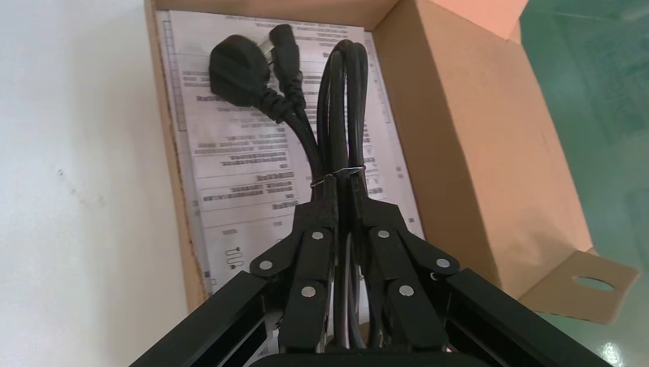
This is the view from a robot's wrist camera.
Query: Estimate depth: the open box at [464, 148]. Use cm. Write "absent" for anything that's not in the picture.
Result: Around 25.3 centimeters.
Query: Need the farther of the spot at [65, 191] and the printed sheet at [237, 174] from the camera. Write "absent" for anything that's not in the picture.
Result: Probably the printed sheet at [237, 174].
